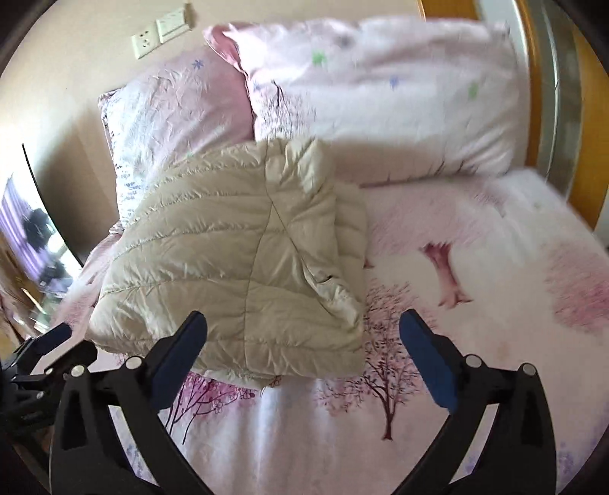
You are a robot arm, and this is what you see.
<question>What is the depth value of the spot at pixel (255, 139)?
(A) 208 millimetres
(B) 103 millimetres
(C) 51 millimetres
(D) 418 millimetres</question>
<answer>(D)</answer>
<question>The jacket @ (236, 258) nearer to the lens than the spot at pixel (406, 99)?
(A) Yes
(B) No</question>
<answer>(A)</answer>
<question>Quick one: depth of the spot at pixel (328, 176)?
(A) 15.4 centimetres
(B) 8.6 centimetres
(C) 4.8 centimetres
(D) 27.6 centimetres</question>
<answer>(D)</answer>
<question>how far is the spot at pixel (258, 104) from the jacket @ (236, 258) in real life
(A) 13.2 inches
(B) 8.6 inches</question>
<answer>(A)</answer>
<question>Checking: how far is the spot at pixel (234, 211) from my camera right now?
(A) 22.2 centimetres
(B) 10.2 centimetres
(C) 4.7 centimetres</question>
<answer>(A)</answer>
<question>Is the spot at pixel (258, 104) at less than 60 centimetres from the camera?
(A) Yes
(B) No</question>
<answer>(A)</answer>
